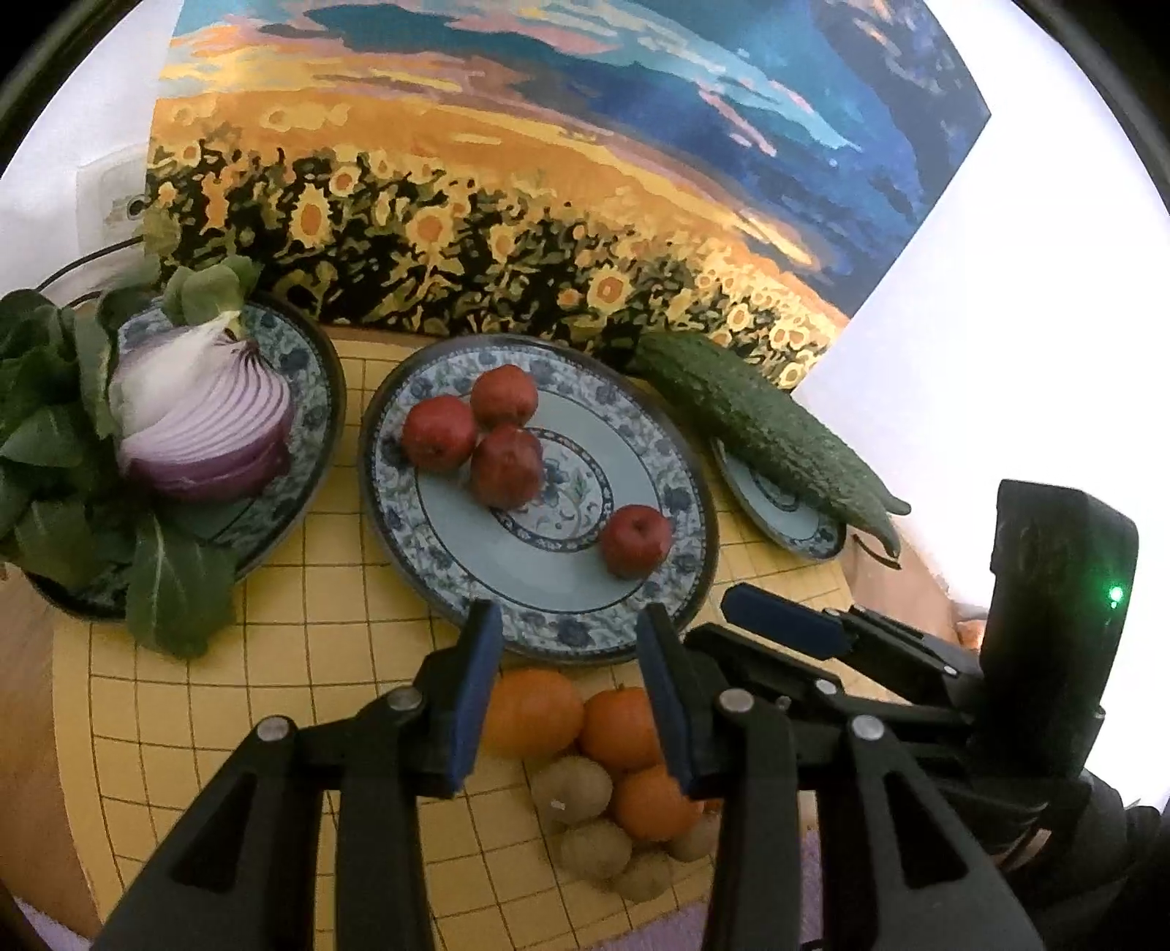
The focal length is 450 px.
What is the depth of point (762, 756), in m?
0.061
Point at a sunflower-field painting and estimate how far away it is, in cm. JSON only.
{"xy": [583, 173], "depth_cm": 18.3}
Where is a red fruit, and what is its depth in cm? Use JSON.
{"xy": [440, 434], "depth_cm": 16.8}
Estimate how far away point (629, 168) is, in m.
0.184
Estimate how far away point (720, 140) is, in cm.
17.4
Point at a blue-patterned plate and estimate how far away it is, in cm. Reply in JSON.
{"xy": [611, 450], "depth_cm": 24.2}
